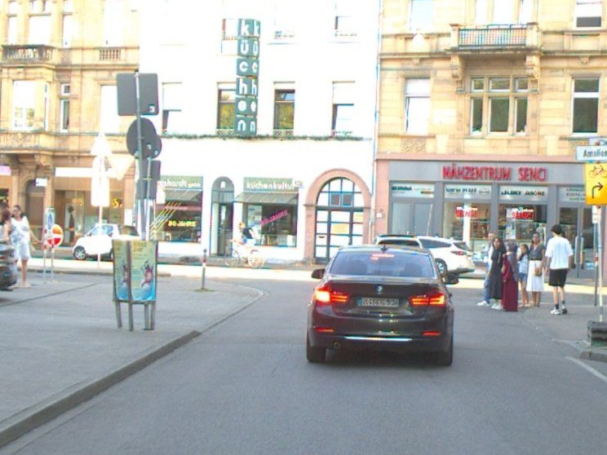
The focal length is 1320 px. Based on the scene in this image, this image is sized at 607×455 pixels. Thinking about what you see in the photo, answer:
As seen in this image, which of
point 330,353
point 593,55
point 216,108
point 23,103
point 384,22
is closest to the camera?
point 330,353

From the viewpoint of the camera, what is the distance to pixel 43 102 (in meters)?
62.1

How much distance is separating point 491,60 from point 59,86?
21233 millimetres

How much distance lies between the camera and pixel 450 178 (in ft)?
177

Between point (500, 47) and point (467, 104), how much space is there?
2793mm

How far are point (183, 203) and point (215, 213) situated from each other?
5.32 feet

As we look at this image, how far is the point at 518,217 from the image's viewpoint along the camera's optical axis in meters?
52.8

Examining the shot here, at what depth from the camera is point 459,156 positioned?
53762 mm

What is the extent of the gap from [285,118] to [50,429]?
157ft

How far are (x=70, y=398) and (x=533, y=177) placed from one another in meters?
42.2

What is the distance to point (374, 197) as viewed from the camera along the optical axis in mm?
55430

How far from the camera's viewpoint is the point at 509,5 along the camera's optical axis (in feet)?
175

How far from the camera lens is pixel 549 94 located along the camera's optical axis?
171 feet

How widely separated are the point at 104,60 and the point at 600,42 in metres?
23.2

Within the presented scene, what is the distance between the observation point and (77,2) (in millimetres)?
62373

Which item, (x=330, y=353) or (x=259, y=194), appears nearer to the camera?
(x=330, y=353)

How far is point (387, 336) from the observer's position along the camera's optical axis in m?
15.2

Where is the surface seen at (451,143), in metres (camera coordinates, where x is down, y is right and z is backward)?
(-3.31, 6.10, -54.08)

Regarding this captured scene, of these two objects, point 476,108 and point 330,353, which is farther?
point 476,108

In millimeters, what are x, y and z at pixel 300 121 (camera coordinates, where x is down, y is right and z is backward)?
(-4381, -87, -57198)

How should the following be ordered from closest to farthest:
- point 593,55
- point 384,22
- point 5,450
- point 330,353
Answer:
point 5,450 → point 330,353 → point 593,55 → point 384,22

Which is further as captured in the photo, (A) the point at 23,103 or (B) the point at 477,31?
(A) the point at 23,103

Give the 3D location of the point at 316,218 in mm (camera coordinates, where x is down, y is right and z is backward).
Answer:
(-367, 597, -56994)
